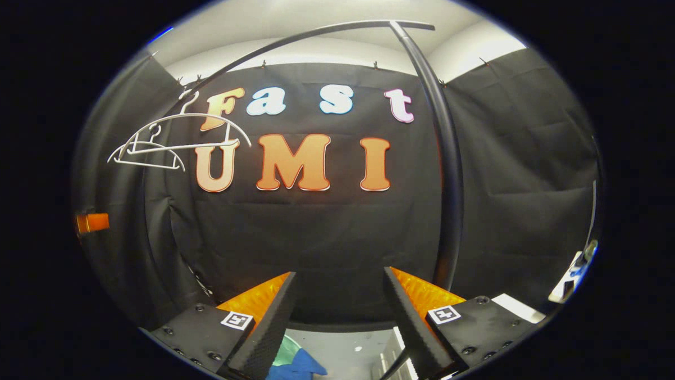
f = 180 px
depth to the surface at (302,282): 88 centimetres
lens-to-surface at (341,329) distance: 93 centimetres
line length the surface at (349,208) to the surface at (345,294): 60 centimetres
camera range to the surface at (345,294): 91 centimetres
